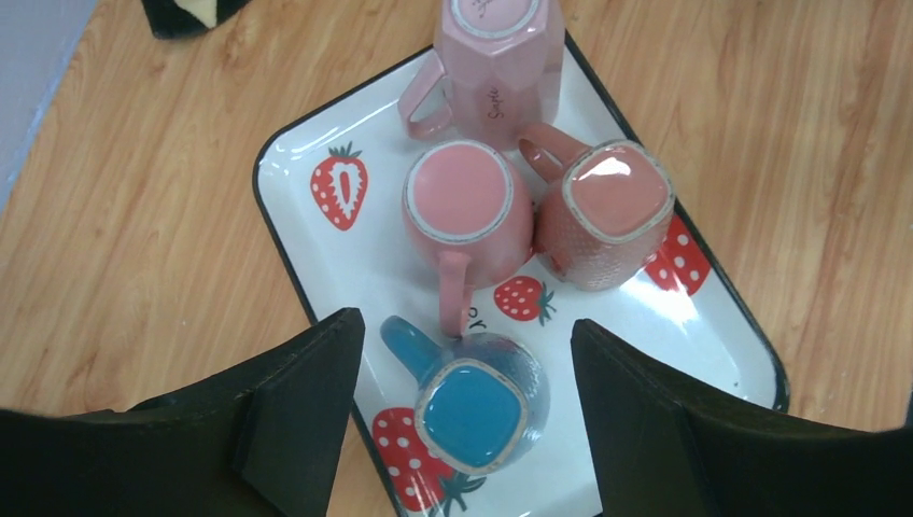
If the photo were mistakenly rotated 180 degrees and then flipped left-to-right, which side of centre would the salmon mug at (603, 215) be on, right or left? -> Right.
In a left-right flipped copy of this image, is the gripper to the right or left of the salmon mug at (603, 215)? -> Right.
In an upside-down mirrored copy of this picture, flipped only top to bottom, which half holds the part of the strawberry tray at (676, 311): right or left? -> Right.
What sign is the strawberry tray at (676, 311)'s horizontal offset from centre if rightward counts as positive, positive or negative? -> Positive.
